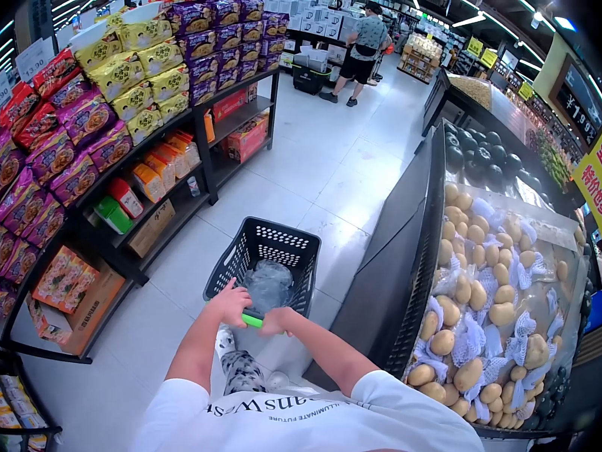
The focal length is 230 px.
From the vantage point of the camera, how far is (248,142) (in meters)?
1.672

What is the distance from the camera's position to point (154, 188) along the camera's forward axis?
1.028 m

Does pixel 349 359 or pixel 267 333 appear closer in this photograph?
pixel 349 359

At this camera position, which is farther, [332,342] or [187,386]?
[332,342]

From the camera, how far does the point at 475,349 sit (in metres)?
0.387

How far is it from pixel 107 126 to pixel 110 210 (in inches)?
17.01

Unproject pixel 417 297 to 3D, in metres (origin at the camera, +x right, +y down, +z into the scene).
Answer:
(0.339, 0.200, 0.582)

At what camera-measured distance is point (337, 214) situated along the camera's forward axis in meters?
1.812

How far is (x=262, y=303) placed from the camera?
118.1 centimetres

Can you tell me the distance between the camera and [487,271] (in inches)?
21.35

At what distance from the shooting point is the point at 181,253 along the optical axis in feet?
4.731

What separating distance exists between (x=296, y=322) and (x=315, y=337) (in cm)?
7.3

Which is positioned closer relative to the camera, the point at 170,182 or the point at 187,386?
the point at 187,386

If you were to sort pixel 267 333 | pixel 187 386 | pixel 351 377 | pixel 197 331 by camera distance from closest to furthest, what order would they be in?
pixel 187 386, pixel 351 377, pixel 197 331, pixel 267 333

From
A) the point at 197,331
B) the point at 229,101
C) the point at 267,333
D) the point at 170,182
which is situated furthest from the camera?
the point at 229,101

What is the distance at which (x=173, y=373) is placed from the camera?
0.252 metres

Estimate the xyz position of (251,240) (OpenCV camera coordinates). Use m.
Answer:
(-0.259, 0.075, 1.190)

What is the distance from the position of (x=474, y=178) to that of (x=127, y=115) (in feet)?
5.030

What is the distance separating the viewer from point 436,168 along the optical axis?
0.941 metres

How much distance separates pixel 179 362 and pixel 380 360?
537mm

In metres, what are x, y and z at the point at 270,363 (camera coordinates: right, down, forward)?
(-0.168, 0.807, 1.180)

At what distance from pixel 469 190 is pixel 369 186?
4.372 ft

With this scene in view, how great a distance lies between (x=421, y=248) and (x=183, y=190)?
1.513 m
